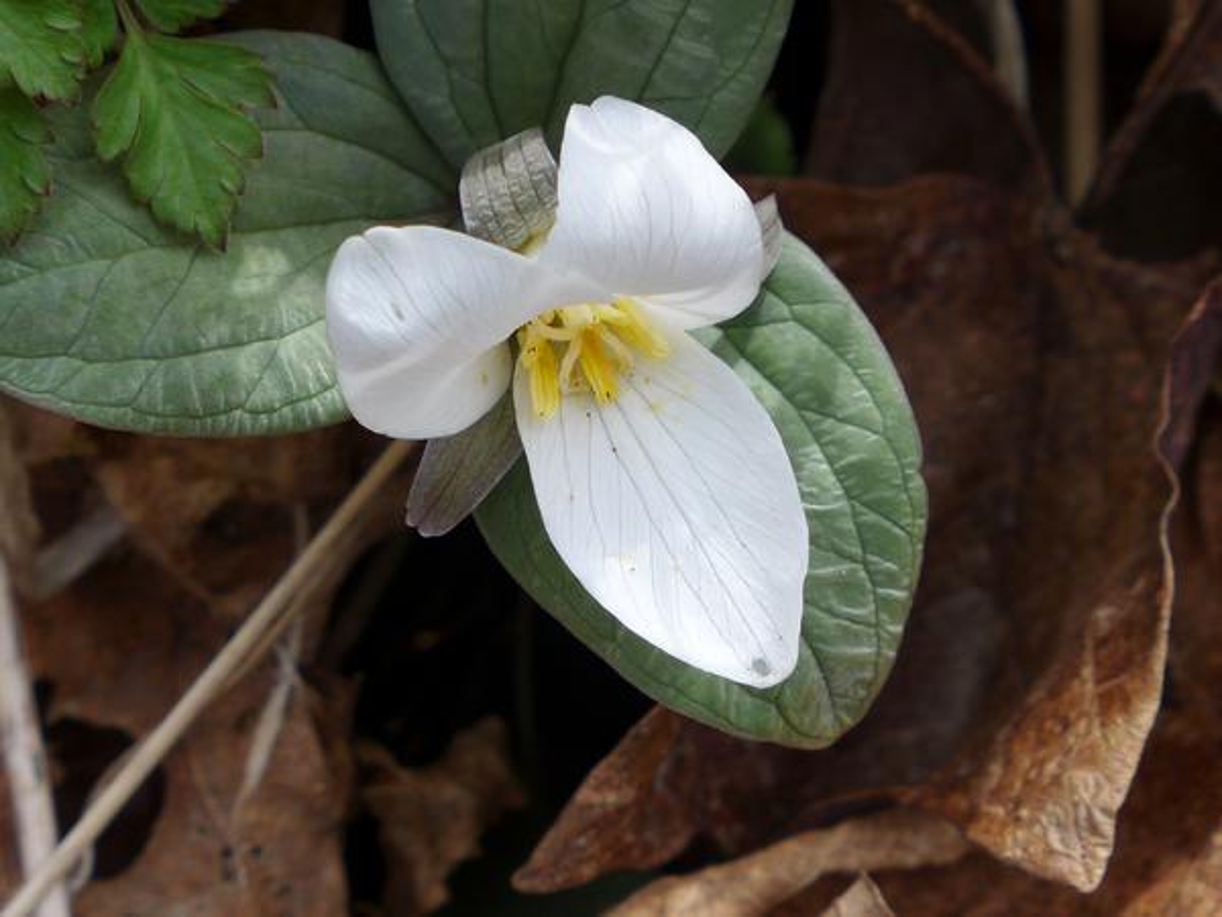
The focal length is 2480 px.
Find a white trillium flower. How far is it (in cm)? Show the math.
Position in the image: (603, 384)
Endpoints: (461, 233), (791, 669)
Size in pixels = sqrt((791 - 461)**2 + (669 - 233)**2) = 547 px
True size ~ 4.1 cm
Distance = focal length * true size / size in pixels = 2480 * 4.1 / 547 = 18.6 cm
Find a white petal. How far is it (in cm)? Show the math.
Position in the image: (677, 514)
Endpoints: (522, 375), (783, 677)
Size in pixels = sqrt((783 - 522)**2 + (677 - 375)**2) = 399 px
True size ~ 3.0 cm
Distance = focal length * true size / size in pixels = 2480 * 3.0 / 399 = 18.6 cm
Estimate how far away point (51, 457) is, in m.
0.229
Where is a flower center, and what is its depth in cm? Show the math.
Position in the image: (583, 351)
Endpoints: (526, 371), (648, 325)
Size in pixels = sqrt((648 - 526)**2 + (371 - 325)**2) = 130 px
True size ~ 1.0 cm
Distance = focal length * true size / size in pixels = 2480 * 1.0 / 130 = 19.1 cm
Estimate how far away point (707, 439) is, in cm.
19.1
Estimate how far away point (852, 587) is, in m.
0.197
